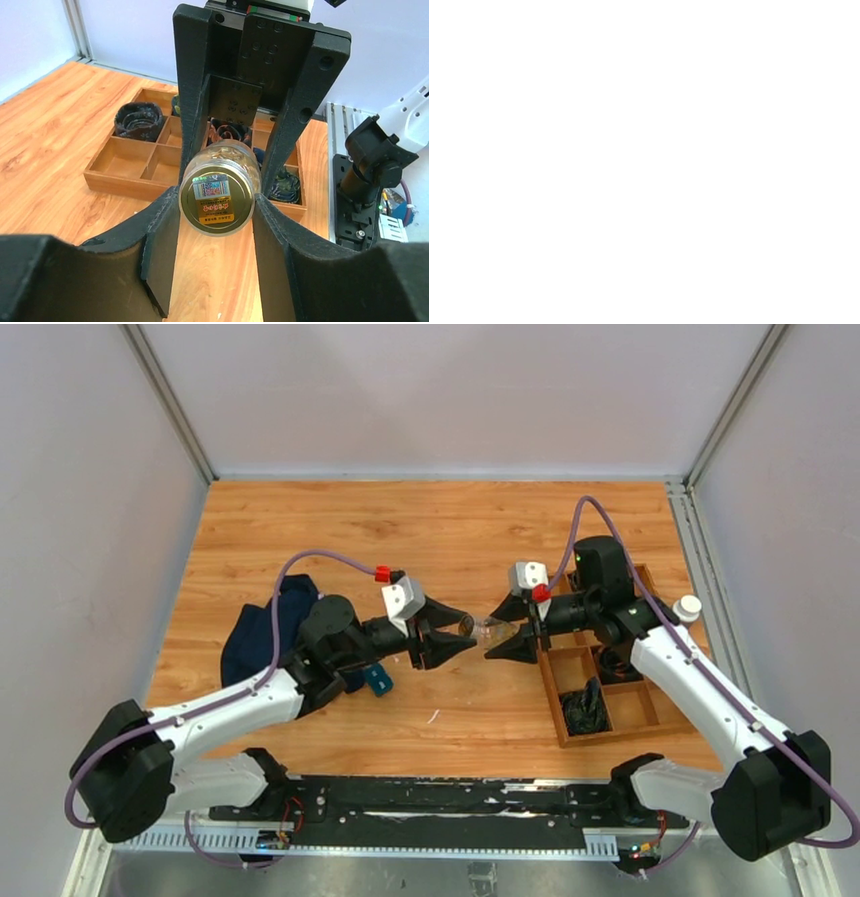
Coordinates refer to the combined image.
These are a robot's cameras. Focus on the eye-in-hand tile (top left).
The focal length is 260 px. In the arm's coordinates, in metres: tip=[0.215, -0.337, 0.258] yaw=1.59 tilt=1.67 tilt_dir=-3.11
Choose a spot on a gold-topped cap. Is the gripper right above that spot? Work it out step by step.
Gold-topped cap: pixel (216, 204)
Going straight down, the gripper lands at: (217, 195)
Offset right in the picture ≈ 0.000 m
Offset up in the picture ≈ -0.013 m
Picture right, in the arm's axes = (cos(yaw), sin(yaw)) = (cos(1.59), sin(1.59)) = (-0.019, 1.000)
Picture up, in the arm's axes = (-sin(yaw), cos(yaw)) = (-1.000, -0.019)
Move = offset right * picture right + offset up * picture up = 0.000 * (-0.019, 1.000) + (-0.013) * (-1.000, -0.019) = (0.013, 0.000) m
New position = tip + move = (0.215, -0.337) + (0.013, 0.000) = (0.228, -0.337) m
Distance to move = sqrt(0.013^2 + 0.000^2) = 0.013 m
Lined up (within 0.02 m)? 0.013 < 0.02, so yes
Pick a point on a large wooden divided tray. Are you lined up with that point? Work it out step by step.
Large wooden divided tray: pixel (128, 183)
Going straight down, the gripper lands at: (217, 195)
Offset right in the picture ≈ -0.128 m
Offset up in the picture ≈ 0.168 m
Picture right, in the arm's axes = (cos(yaw), sin(yaw)) = (cos(1.59), sin(1.59)) = (-0.019, 1.000)
Picture up, in the arm's axes = (-sin(yaw), cos(yaw)) = (-1.000, -0.019)
Move = offset right * picture right + offset up * picture up = -0.128 * (-0.019, 1.000) + 0.168 * (-1.000, -0.019) = (-0.166, -0.131) m
New position = tip + move = (0.215, -0.337) + (-0.166, -0.131) = (0.049, -0.468) m
Distance to move = sqrt((-0.166)^2 + (-0.131)^2) = 0.211 m
Lined up (within 0.02 m)? 0.211 >= 0.02, so no
